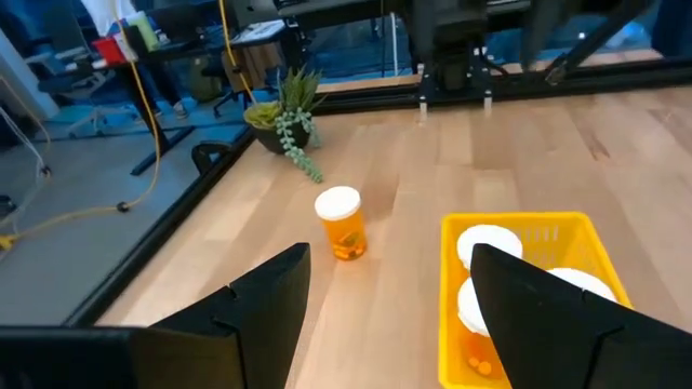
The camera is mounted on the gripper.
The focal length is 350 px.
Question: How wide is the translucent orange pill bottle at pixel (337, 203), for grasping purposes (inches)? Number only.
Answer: 1.5

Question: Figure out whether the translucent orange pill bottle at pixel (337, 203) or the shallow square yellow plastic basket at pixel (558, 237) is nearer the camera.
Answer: shallow square yellow plastic basket

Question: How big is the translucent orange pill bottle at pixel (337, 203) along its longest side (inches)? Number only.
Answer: 3.0

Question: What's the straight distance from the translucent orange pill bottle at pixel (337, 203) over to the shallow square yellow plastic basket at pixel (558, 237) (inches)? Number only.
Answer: 7.8

